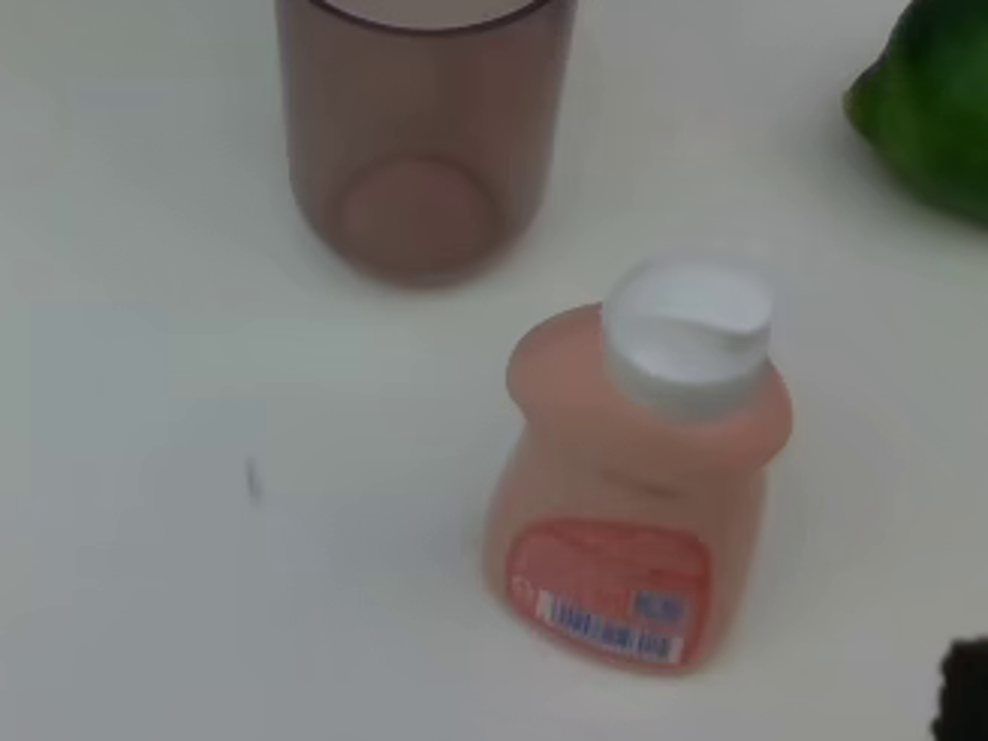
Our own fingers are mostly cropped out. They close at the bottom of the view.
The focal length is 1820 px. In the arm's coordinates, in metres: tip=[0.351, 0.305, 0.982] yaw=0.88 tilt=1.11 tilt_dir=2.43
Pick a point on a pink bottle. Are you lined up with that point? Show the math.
Pink bottle: pixel (646, 480)
Where the gripper would land, going straight down: below the image
Gap right in the image ≈ 0.069 m
Gap up in the image ≈ 0.126 m
Image right, in the arm's axes = (cos(yaw), sin(yaw)) = (cos(0.88), sin(0.88)) = (0.637, 0.771)
Image up, in the arm's axes = (-sin(yaw), cos(yaw)) = (-0.771, 0.637)
Move = gap right × image right + gap up × image up = 0.069 × (0.637, 0.771) + 0.126 × (-0.771, 0.637) = (-0.053, 0.133) m
New position = tip + move = (0.351, 0.305) + (-0.053, 0.133) = (0.298, 0.438) m
Distance to move = √((-0.053)² + 0.133²) = 0.143 m
Lined up (within 0.02 m)? 0.143 ≥ 0.02, so no
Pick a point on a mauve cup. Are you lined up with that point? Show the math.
Mauve cup: pixel (426, 43)
Where the gripper would land, going straight down: below the image
Gap right in the image ≈ 0.033 m
Gap up in the image ≈ 0.218 m
Image right, in the arm's axes = (cos(yaw), sin(yaw)) = (cos(0.88), sin(0.88)) = (0.637, 0.771)
Image up, in the arm's axes = (-sin(yaw), cos(yaw)) = (-0.771, 0.637)
Move = gap right × image right + gap up × image up = 0.033 × (0.637, 0.771) + 0.218 × (-0.771, 0.637) = (-0.147, 0.164) m
New position = tip + move = (0.351, 0.305) + (-0.147, 0.164) = (0.204, 0.469) m
Distance to move = √((-0.147)² + 0.164²) = 0.220 m
Lined up (within 0.02 m)? 0.220 ≥ 0.02, so no
